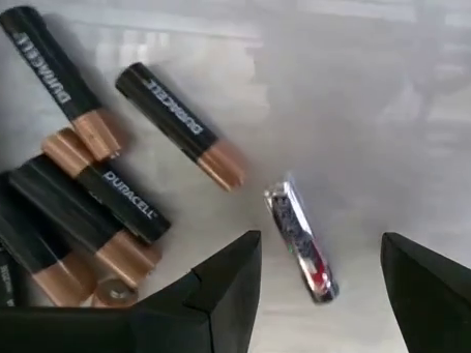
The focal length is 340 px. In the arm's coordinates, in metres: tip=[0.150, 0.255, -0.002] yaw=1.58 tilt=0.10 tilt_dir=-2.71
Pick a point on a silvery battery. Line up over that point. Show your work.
Silvery battery: at (300, 241)
Going straight down, the gripper lands at: (312, 248)
Gap right in the image: about -0.004 m
Gap up in the image: about 0.002 m
Image right, in the arm's axes = (cos(yaw), sin(yaw)) = (cos(1.58), sin(1.58)) = (-0.009, 1.000)
Image up, in the arm's axes = (-sin(yaw), cos(yaw)) = (-1.000, -0.009)
Move = gap right * image right + gap up * image up = -0.004 * (-0.009, 1.000) + 0.002 * (-1.000, -0.009) = (-0.002, -0.004) m
Goal = tip + move = (0.150, 0.255) + (-0.002, -0.004) = (0.148, 0.251) m
Length of the move = sqrt((-0.002)^2 + (-0.004)^2) = 0.004 m
Lined up before the move (within 0.02 m)? 0.004 < 0.02, so yes
